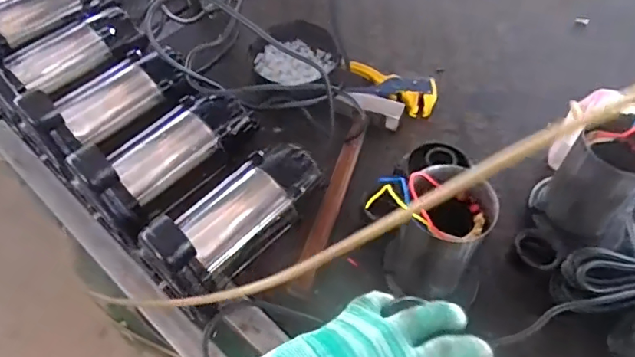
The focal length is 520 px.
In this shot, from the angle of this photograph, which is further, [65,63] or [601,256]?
[65,63]

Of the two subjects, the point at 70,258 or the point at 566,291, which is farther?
the point at 70,258

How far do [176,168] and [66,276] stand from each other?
3.723ft

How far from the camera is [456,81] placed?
2.730 ft

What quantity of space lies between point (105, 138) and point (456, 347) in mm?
552

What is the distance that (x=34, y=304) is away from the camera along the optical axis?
62.27 inches

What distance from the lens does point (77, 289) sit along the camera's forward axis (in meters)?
1.565

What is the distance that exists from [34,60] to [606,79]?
0.894 meters

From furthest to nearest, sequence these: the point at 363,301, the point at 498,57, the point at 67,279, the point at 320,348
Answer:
the point at 67,279 → the point at 498,57 → the point at 363,301 → the point at 320,348

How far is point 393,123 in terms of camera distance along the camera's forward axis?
0.776m

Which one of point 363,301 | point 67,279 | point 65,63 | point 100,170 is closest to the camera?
point 363,301

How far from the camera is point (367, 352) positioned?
0.345m

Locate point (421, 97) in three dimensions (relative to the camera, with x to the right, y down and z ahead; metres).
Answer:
(0.159, -0.124, 0.797)

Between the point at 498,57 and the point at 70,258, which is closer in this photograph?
the point at 498,57

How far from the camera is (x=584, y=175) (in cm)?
58.6

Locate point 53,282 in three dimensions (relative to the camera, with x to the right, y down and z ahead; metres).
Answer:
(-0.808, 0.318, 1.592)

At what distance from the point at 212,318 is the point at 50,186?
33.1 cm

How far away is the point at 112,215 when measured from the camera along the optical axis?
60.9 centimetres

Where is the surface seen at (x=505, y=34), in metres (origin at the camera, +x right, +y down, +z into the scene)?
(0.318, -0.243, 0.878)

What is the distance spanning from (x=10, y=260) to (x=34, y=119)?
1.200 meters

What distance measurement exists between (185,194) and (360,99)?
0.935ft

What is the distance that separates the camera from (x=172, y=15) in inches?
34.34

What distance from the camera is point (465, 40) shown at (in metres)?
0.857
